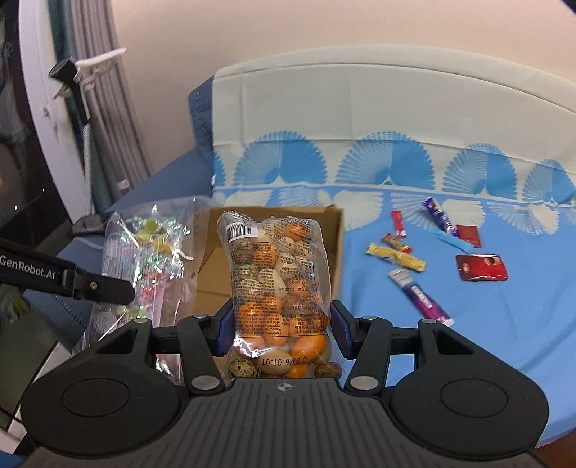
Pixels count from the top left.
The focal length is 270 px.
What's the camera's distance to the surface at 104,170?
816 millimetres, roughly.

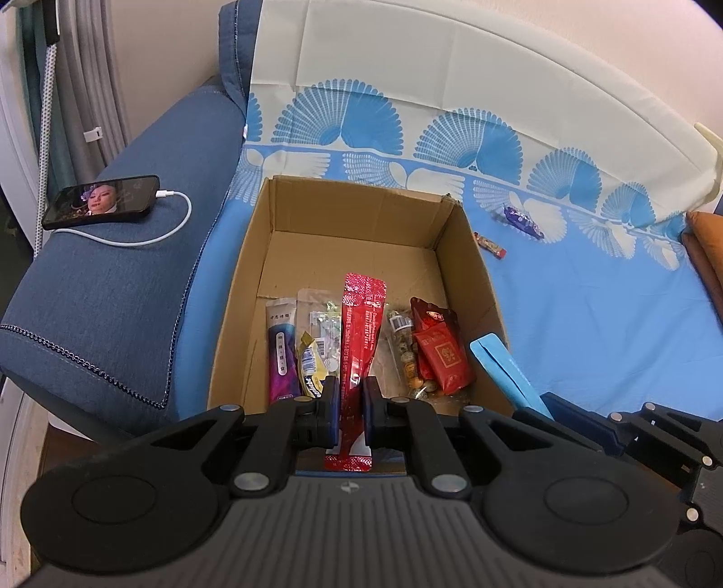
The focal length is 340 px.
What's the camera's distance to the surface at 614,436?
115 millimetres, roughly.

